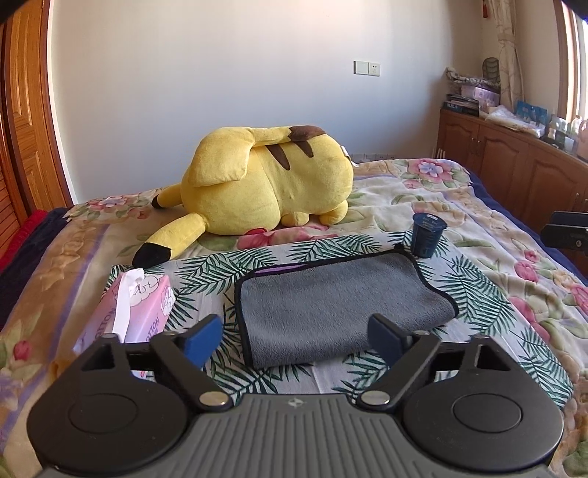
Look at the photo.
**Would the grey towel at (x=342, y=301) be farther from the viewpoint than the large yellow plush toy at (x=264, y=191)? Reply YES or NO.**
NO.

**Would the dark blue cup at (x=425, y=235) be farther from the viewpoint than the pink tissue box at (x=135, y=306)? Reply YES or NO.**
YES.

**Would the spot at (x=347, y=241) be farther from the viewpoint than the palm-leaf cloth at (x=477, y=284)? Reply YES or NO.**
YES.

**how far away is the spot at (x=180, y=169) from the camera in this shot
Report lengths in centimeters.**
142.1 centimeters.

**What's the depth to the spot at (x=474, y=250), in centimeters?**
Estimated at 52.2 centimeters.

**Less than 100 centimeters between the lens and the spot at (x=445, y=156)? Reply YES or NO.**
NO.

